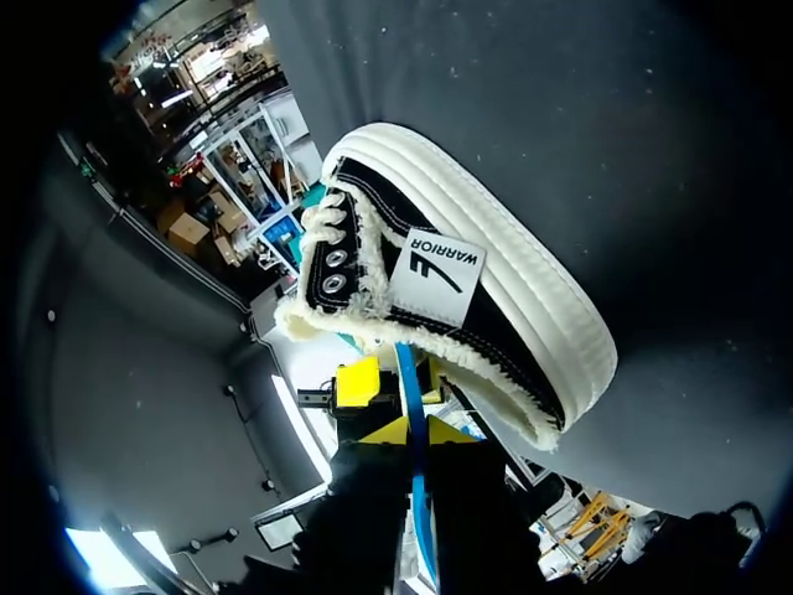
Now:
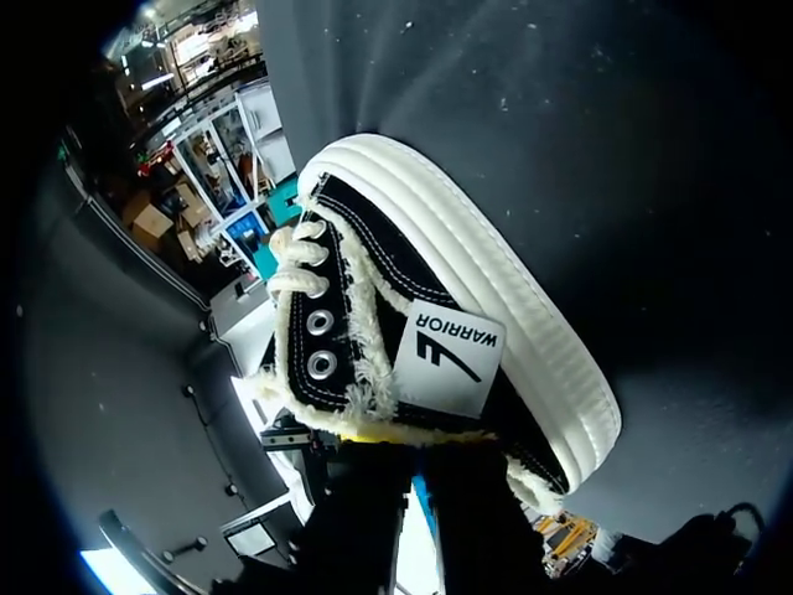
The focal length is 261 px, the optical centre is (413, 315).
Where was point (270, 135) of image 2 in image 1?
[299, 141]
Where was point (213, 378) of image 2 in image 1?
[254, 377]
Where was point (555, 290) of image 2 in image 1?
[536, 225]
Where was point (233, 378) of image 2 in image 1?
[274, 376]
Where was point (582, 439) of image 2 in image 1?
[572, 361]
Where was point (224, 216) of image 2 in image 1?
[261, 221]
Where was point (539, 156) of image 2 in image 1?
[493, 110]
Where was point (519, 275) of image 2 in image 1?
[497, 211]
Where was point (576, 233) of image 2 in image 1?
[535, 165]
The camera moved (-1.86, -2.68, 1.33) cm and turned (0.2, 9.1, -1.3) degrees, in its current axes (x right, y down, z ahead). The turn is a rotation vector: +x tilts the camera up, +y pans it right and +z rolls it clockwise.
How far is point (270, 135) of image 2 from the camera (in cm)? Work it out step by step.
Same point in image 1: (299, 141)
Lens distortion: too large to triangulate
Estimated depth ≈ 101.7 cm
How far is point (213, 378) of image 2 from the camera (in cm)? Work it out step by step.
Same point in image 1: (254, 377)
Lens distortion: too large to triangulate
Estimated depth ≈ 286.7 cm
